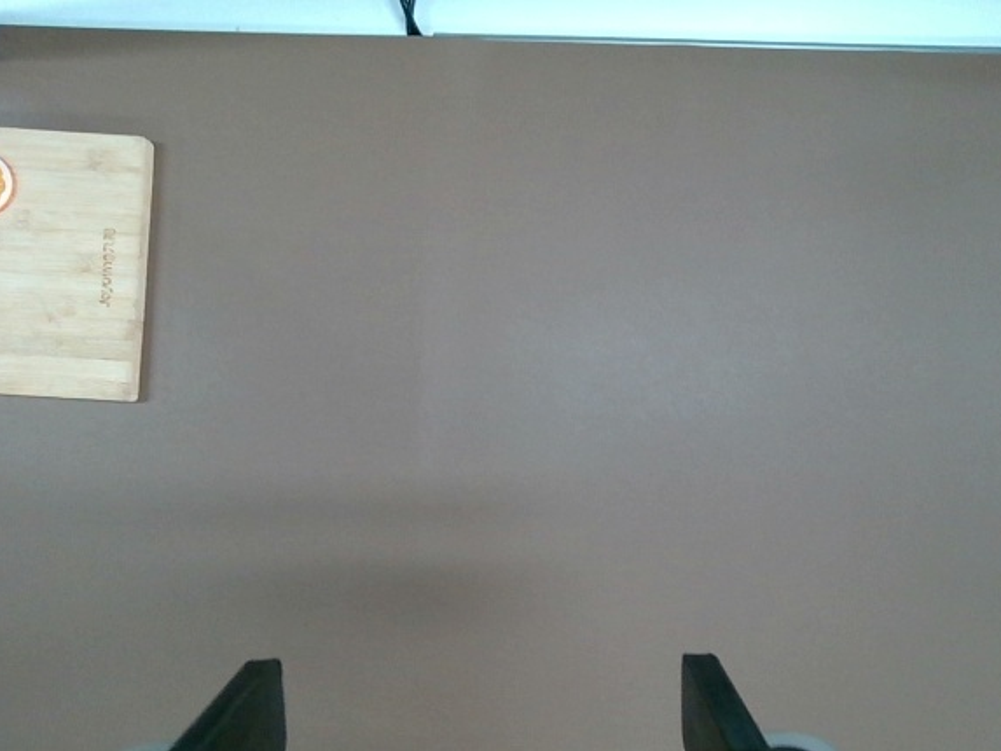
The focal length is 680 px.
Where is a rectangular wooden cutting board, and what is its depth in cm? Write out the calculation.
Location: (56, 199)
Edge pixels: (44, 396), (60, 133)
Size in the image = sqrt((60 - 44)**2 + (396 - 133)**2) = 263 px
Actual size ~ 24.0 cm
Distance = focal length * actual size / size in the image = 680 * 24.0 / 263 = 62.1 cm
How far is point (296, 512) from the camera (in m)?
0.617
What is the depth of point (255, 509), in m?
0.617
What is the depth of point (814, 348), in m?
0.612
